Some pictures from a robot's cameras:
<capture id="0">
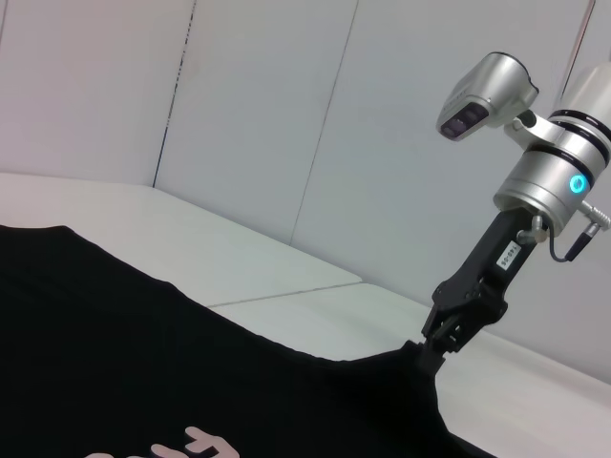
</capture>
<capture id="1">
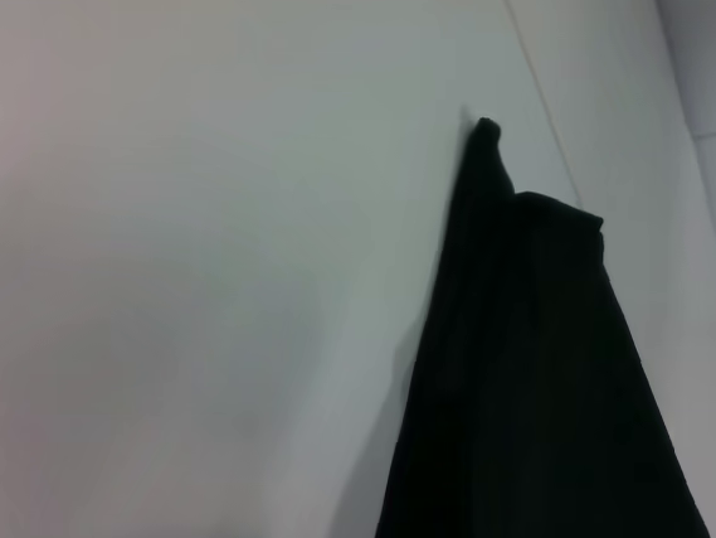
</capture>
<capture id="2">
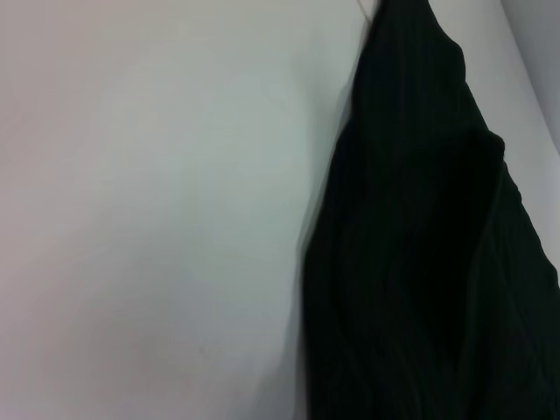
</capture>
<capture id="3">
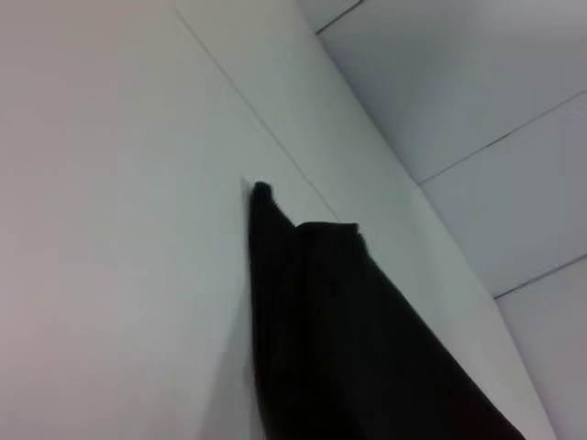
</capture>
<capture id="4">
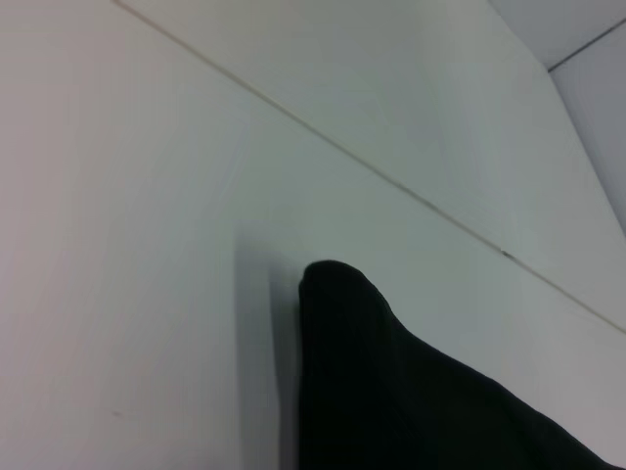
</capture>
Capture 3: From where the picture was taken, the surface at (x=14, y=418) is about 14 centimeters away.
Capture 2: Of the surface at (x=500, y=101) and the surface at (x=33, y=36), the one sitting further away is the surface at (x=500, y=101).
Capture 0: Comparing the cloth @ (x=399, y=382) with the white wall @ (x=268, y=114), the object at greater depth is the white wall.
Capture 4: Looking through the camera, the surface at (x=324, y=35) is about 42 centimeters away.
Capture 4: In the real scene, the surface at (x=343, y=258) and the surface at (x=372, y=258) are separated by 3 centimeters, point to point.
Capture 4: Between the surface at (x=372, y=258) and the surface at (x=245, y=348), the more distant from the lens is the surface at (x=372, y=258).
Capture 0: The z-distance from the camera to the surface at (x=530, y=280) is 90 centimeters.
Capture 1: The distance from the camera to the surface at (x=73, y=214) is 15 centimeters.
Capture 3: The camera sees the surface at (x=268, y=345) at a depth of 26 centimeters.
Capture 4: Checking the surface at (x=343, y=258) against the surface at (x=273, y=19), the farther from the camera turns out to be the surface at (x=273, y=19).
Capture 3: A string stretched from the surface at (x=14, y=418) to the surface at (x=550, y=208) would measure 121 centimeters.
